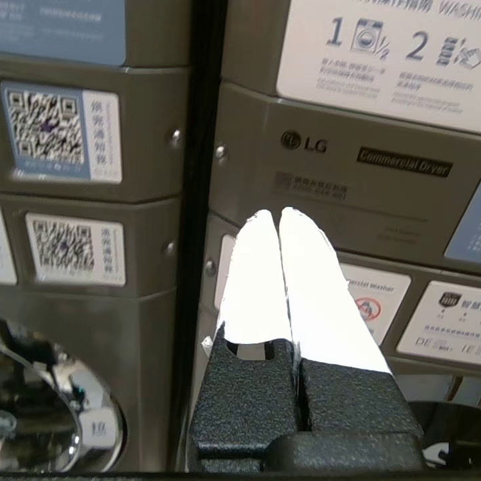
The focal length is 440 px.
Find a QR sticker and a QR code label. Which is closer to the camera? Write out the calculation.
QR sticker: at (45, 121), depth ≈ 38.1 cm
QR code label: at (77, 244), depth ≈ 46.4 cm
Comparison: 38.1 < 46.4
Answer: QR sticker
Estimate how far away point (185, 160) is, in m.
0.440
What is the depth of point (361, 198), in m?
0.381
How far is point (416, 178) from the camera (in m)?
0.363
